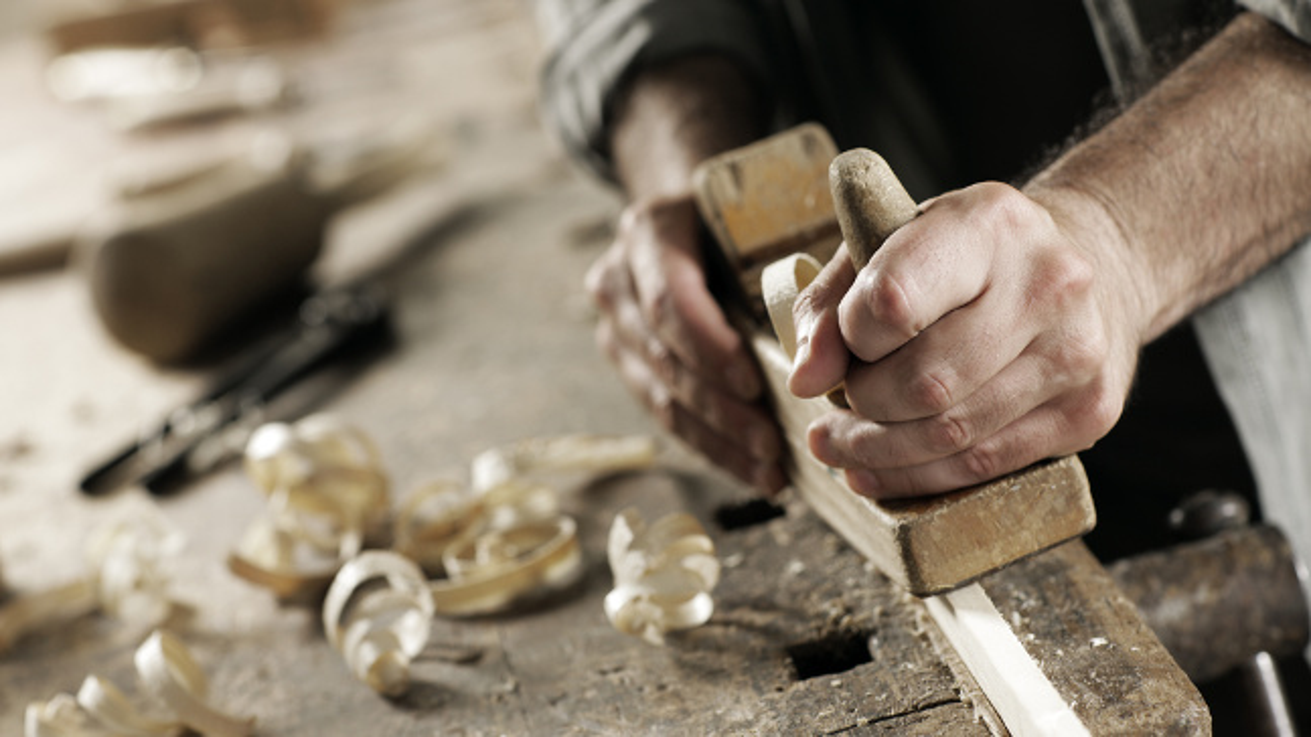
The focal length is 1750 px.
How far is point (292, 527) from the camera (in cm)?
72.4
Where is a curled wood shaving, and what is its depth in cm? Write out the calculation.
Location: (507, 521)
Opposite edges: (432, 571), (641, 436)
Size in the image = √((641 - 432)² + (571 - 436)²) = 249 px
True size ≈ 10.0 cm
Depth = focal length · true size / size in the image = 1750 · 10.0 / 249 = 70.3 cm
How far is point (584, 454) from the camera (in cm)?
73.5
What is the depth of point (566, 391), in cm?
82.4
